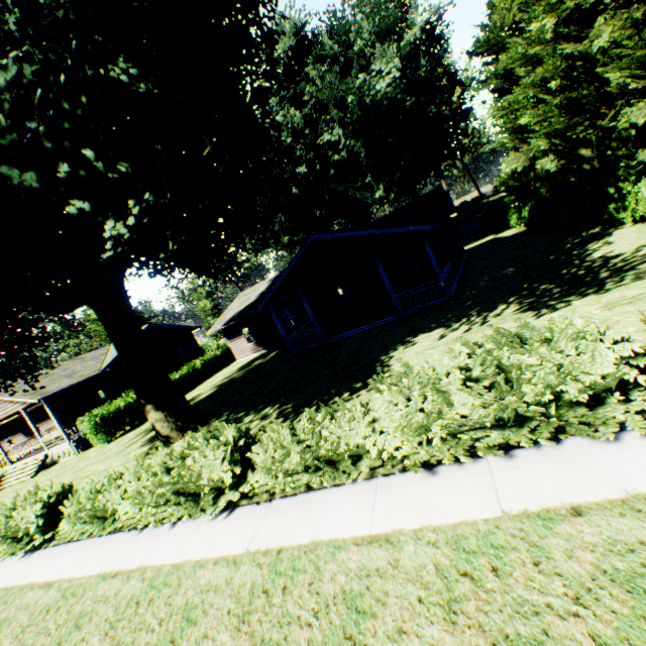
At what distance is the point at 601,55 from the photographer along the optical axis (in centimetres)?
1452

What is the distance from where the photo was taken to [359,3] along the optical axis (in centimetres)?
2566

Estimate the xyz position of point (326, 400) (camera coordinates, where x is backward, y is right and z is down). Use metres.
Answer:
(-10.47, 0.11, 2.50)

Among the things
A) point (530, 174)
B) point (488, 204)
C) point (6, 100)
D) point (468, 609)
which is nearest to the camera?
point (468, 609)

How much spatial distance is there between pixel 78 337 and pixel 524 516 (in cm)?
7484

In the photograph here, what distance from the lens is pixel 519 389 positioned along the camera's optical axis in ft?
15.5

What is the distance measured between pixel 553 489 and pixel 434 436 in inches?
66.2

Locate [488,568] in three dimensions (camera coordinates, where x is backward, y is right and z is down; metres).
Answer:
(-3.40, 1.74, 2.58)

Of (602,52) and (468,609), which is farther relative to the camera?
(602,52)

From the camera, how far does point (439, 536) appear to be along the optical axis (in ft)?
13.1

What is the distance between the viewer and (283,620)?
12.8 ft

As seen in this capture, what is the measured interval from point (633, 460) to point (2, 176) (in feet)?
42.4

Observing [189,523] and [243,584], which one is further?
[189,523]

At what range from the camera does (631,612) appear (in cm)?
260

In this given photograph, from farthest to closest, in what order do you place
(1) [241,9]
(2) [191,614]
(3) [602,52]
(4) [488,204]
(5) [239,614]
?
(4) [488,204] > (3) [602,52] > (1) [241,9] > (2) [191,614] > (5) [239,614]

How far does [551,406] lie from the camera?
471 cm

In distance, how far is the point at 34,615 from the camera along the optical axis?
6359mm

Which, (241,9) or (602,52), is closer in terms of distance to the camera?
(241,9)

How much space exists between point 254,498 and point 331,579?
305 cm

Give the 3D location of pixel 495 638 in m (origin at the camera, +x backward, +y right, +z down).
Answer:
(-2.84, 1.51, 2.77)

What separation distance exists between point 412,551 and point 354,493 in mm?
1603

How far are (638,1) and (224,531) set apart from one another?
70.0 feet

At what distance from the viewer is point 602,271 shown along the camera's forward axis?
10.1 meters
